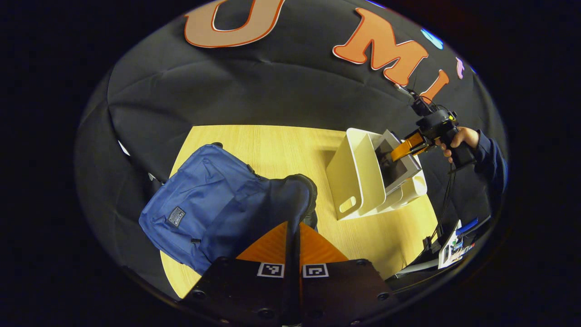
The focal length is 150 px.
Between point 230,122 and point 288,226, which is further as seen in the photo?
point 230,122

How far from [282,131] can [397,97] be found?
21.79 inches

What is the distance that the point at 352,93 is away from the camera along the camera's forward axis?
448 mm

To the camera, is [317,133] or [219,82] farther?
[317,133]

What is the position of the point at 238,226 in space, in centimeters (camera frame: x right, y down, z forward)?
(-10.7, 13.8, 26.0)

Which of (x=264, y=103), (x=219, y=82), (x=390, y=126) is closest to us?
(x=219, y=82)

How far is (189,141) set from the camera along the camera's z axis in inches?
19.03

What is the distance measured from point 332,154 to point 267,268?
0.564m

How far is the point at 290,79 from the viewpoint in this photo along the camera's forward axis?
0.387 m

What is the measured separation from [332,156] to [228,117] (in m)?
0.455

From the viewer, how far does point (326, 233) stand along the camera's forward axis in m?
0.374

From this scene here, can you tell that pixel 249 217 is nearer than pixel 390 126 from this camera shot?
Yes

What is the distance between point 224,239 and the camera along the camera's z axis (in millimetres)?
238

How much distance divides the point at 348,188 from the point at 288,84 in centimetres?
41.0

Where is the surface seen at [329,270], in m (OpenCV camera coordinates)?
(0.023, 0.068, 0.062)

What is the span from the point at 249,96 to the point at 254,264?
521 millimetres

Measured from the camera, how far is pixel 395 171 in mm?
331

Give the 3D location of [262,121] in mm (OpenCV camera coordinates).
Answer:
(-117, -213, 570)

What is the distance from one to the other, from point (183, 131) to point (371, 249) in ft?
2.984

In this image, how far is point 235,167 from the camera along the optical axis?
33.4cm

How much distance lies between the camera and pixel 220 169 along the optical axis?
32.0cm

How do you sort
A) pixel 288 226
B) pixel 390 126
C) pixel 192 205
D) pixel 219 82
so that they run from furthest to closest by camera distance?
pixel 390 126, pixel 219 82, pixel 192 205, pixel 288 226

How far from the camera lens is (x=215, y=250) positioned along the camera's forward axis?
0.220 meters
